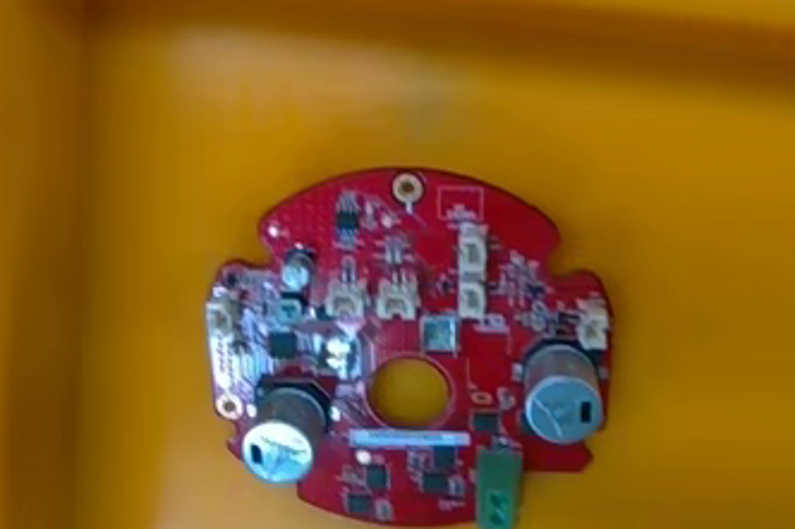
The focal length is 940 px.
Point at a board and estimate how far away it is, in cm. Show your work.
Position in the image: (410, 360)
Edges: (211, 347), (609, 347)
Size in the image = 609 - 211 = 398 px
True size ≈ 9.0 cm
Distance = focal length · true size / size in the image = 940 · 9.0 / 398 = 21.3 cm
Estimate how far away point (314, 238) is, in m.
0.21
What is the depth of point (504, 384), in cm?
21.5
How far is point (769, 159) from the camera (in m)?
0.21
